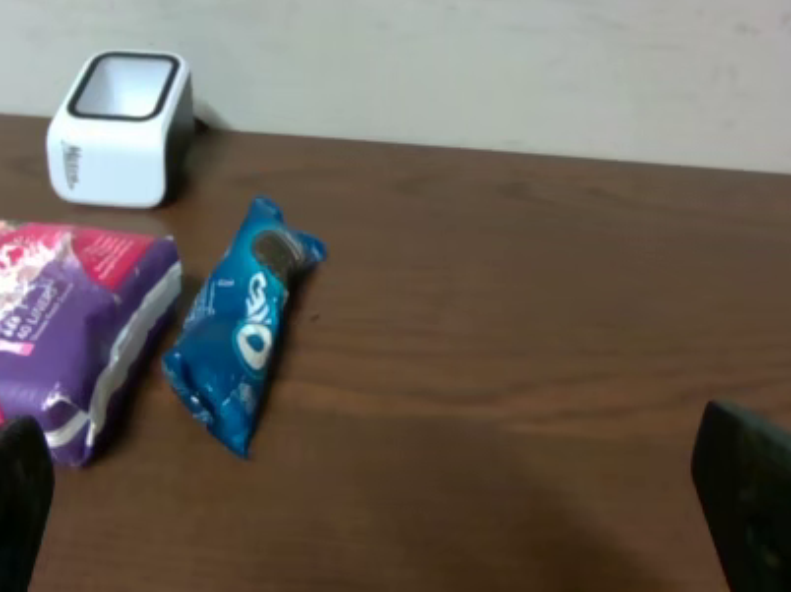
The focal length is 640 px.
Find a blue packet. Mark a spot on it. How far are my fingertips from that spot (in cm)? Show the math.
Where the fingertips would meet: at (358, 469), depth ~ 9.5 cm
Blue packet: at (219, 358), depth ~ 30.0 cm
Ahead = object depth - fingertip depth = 30.0 - 9.5 = 20.5 cm
Right of the fingertips ~ -6.6 cm
Down from the fingertips ~ 2.3 cm
Straight-line distance = sqrt(ahead**2 + right**2 + down**2) = sqrt(20.5**2 + (-6.6)**2 + 2.3**2) = 21.7 cm
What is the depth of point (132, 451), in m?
0.292
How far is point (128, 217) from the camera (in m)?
0.469
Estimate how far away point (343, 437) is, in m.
0.306
